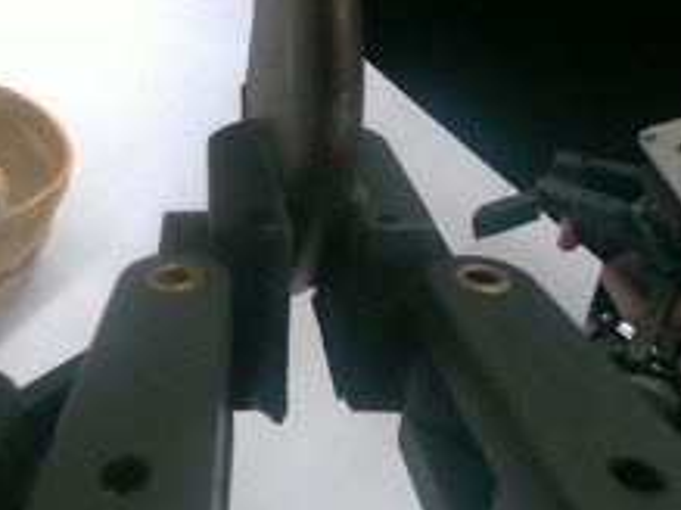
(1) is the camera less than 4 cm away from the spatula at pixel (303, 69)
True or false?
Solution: False
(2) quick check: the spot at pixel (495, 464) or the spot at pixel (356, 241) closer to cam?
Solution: The spot at pixel (495, 464)
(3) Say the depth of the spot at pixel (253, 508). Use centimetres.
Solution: 31.8 cm
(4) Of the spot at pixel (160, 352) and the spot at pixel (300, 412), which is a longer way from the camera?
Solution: The spot at pixel (300, 412)
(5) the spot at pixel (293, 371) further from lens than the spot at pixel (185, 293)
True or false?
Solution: True
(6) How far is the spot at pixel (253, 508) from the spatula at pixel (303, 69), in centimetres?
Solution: 27.5 cm
